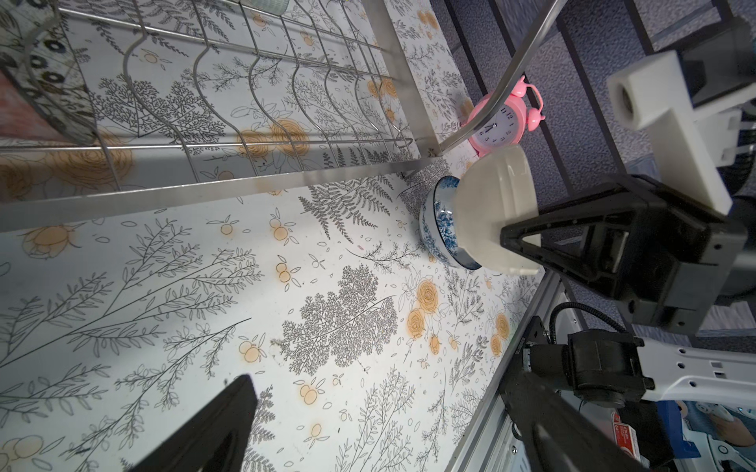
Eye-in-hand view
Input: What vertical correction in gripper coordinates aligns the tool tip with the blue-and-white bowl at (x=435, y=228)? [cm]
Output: down: 4.4 centimeters
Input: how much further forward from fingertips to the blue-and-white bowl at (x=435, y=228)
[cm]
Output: 21.3 centimeters
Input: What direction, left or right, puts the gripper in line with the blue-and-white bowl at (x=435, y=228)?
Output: right
